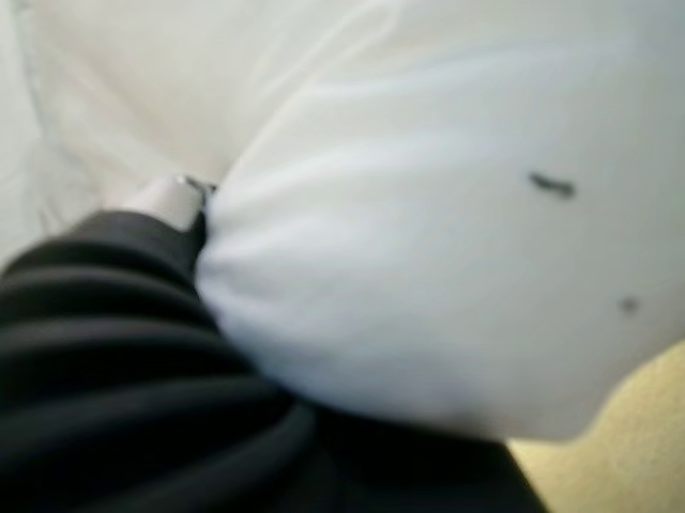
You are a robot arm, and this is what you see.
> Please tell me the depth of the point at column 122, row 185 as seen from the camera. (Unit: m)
0.237 m
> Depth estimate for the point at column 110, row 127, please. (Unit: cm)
23.8 cm
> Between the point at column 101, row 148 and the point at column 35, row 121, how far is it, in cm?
6.1 cm
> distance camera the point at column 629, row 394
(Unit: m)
0.376 m
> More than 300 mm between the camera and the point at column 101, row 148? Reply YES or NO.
NO
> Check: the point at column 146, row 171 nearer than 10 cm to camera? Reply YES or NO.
NO
